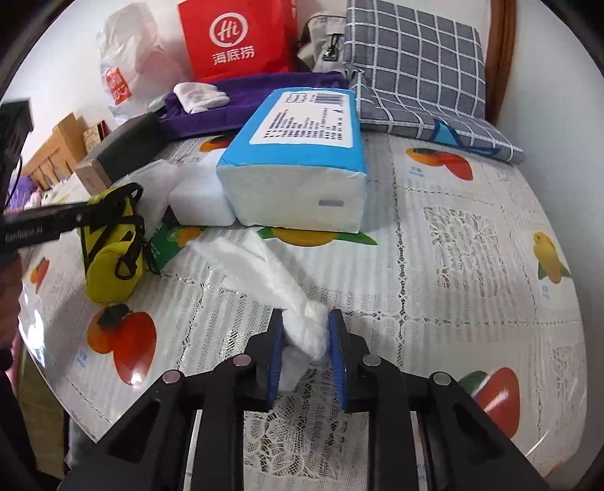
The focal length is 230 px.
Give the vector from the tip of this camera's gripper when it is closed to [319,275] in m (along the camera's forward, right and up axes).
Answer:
(0.012, 0.006, 0.025)

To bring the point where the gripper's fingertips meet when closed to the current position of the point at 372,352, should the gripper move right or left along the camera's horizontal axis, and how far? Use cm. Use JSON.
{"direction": "right", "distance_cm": 3.4}

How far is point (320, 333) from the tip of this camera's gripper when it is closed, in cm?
2.8

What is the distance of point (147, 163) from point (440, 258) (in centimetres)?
35.4

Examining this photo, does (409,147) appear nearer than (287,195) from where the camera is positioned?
No

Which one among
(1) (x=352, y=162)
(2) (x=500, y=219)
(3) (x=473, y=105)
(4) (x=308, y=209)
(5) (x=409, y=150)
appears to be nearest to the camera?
(1) (x=352, y=162)

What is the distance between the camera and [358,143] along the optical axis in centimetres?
12.9

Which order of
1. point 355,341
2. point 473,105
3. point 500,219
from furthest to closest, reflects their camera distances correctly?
point 473,105, point 500,219, point 355,341

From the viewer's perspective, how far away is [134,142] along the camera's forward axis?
0.210 metres

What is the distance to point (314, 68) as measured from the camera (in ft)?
1.156

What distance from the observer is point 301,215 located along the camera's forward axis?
0.490 feet

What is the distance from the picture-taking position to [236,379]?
6.4 cm

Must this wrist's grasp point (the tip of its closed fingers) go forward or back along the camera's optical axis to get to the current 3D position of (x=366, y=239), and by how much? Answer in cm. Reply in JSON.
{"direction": "forward", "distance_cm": 2.6}

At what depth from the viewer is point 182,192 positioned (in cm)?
14.6

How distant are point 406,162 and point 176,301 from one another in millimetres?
237

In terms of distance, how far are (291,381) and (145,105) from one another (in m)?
0.606

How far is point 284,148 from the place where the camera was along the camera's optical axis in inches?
4.89

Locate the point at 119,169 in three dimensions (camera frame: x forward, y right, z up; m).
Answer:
(0.201, -0.231, 0.108)

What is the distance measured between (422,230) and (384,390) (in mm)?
132

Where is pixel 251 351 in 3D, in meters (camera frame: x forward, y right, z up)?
(0.081, -0.021, -0.035)

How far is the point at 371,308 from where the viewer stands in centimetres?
12.8

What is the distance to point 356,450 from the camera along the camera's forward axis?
86mm

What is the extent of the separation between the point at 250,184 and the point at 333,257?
0.069 m

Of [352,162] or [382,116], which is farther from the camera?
[382,116]

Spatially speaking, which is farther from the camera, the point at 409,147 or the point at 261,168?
the point at 409,147

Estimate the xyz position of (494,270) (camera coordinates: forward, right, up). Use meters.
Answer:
(0.135, 0.143, -0.010)

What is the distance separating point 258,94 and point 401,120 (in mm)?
269
